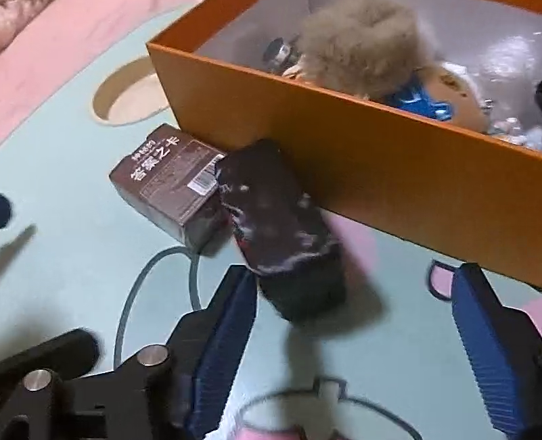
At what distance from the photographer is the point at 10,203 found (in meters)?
0.192

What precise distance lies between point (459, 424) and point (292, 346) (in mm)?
64

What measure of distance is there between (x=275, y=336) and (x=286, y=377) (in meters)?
0.016

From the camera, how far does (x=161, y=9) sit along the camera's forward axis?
59.0 cm

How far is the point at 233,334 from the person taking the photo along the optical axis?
3.97 inches

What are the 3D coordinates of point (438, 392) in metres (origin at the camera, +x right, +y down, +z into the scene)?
(0.053, 0.060, 0.124)

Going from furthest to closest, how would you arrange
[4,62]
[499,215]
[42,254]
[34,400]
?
1. [4,62]
2. [42,254]
3. [499,215]
4. [34,400]

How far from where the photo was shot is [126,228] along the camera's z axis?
193mm

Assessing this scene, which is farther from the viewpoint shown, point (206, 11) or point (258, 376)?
point (206, 11)

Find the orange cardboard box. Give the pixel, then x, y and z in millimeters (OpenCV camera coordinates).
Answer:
(490, 192), at (63, -7, 109)

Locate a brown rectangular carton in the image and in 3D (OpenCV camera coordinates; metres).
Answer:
(174, 183), at (-0.041, -0.015, 0.175)

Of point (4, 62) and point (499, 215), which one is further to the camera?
point (4, 62)

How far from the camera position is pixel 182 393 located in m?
0.076

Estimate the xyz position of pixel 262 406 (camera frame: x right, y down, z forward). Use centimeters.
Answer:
(-0.5, 6.5, 13.4)

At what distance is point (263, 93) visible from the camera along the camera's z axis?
137 millimetres

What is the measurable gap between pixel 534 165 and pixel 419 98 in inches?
3.11

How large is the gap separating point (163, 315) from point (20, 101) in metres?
0.538

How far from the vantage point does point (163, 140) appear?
192 mm

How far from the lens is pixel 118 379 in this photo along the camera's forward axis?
7.7 centimetres
